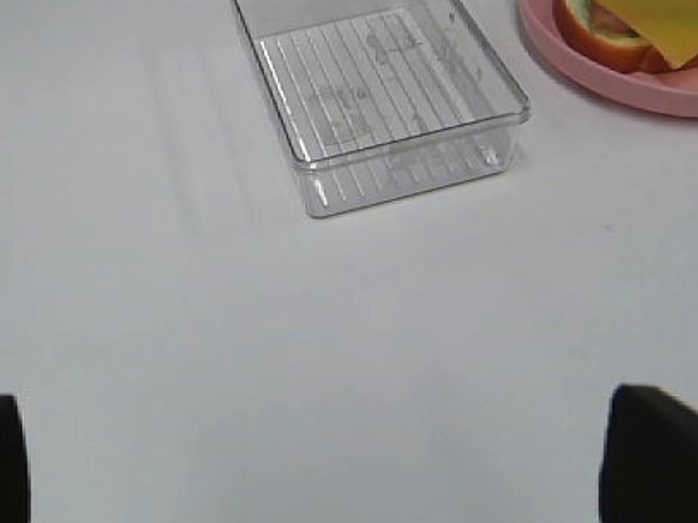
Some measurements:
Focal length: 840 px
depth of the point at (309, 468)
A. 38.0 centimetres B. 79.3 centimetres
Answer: A.
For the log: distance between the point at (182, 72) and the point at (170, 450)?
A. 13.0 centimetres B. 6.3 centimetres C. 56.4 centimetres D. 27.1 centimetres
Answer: D.
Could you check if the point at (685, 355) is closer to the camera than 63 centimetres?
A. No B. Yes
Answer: B.
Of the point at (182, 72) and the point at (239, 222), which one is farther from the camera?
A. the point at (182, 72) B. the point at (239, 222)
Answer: A.
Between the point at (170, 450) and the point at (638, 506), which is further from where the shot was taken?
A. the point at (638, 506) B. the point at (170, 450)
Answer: B.
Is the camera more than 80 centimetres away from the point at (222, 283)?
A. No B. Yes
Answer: A.
